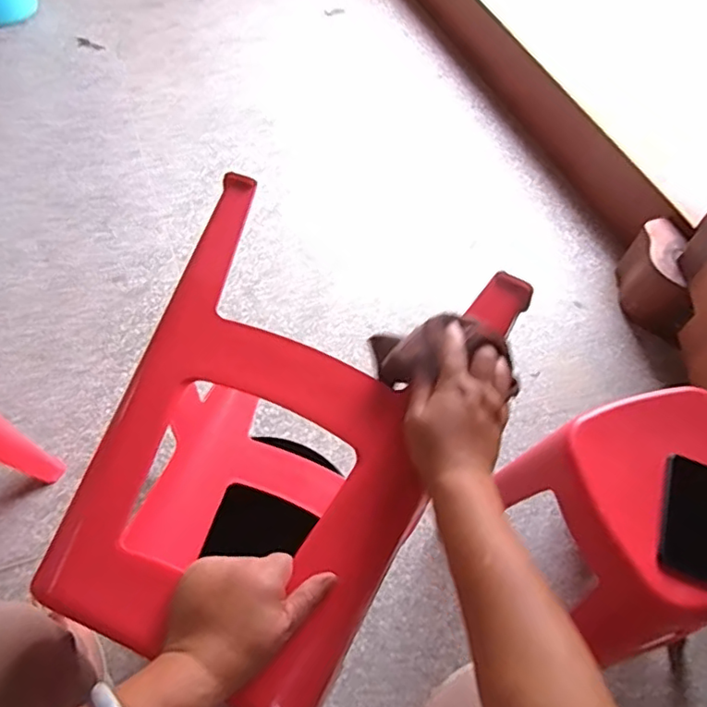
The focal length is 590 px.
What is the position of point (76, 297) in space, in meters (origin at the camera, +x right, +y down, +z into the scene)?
(-0.679, -0.138, 1.427)

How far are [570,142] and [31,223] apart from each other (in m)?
1.623

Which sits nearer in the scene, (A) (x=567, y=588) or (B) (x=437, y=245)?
(A) (x=567, y=588)

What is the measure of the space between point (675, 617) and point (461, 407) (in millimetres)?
476

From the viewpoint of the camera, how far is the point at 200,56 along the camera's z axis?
2.001 metres

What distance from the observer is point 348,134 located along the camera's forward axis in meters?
1.829

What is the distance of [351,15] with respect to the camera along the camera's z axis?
86.66 inches

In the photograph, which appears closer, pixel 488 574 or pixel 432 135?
pixel 488 574

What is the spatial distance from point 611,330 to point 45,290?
1.417m

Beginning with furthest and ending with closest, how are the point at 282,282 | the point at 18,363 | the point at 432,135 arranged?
the point at 432,135, the point at 282,282, the point at 18,363

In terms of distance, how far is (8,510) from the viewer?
1136 millimetres

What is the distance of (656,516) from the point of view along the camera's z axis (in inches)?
29.79

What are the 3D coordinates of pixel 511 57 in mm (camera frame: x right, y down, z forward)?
(550, -1030, 2084)

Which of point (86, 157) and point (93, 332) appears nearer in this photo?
point (93, 332)

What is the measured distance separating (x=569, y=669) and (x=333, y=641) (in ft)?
0.743

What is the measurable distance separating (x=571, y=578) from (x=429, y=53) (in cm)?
181.1

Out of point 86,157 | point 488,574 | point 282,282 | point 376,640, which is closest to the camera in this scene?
point 488,574

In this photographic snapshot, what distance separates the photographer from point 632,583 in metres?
0.729

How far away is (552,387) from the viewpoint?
1.402 m

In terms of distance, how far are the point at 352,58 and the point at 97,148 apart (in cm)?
92.2

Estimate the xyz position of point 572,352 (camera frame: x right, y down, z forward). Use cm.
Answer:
(53.9, -0.2, 145.8)

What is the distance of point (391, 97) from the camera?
6.406 ft

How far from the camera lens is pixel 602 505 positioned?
0.762 m
